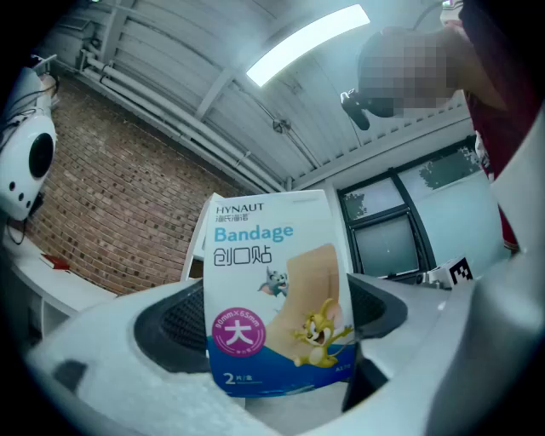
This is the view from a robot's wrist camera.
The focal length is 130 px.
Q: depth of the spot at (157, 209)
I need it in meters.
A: 1.012
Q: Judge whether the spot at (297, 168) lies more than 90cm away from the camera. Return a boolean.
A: true
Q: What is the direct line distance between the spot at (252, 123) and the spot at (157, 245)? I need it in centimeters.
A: 179.4
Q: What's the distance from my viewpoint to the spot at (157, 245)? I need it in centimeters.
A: 93.8
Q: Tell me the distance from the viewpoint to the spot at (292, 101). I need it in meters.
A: 1.221
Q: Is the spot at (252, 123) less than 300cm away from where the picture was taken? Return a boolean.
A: true
